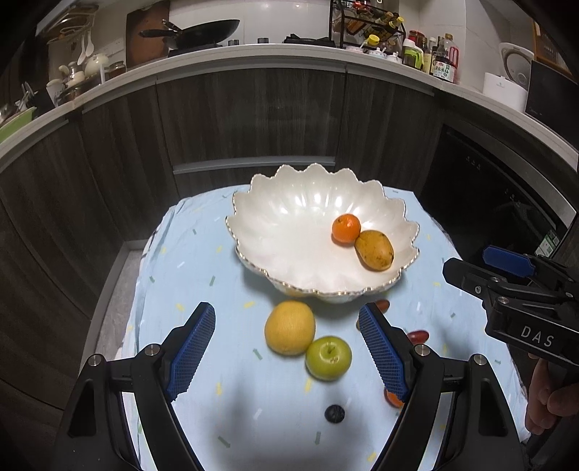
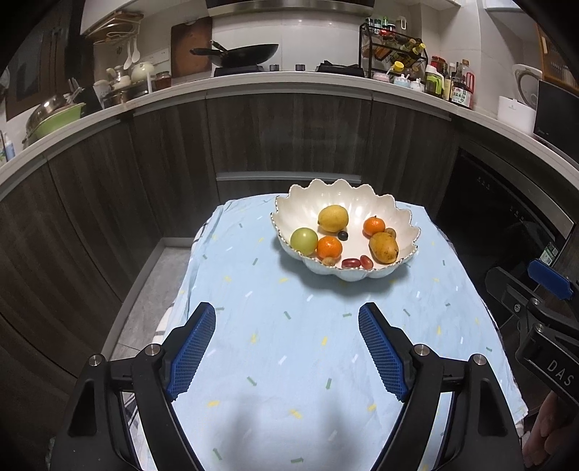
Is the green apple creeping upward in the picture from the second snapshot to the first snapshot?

no

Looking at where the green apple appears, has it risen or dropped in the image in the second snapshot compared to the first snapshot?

risen

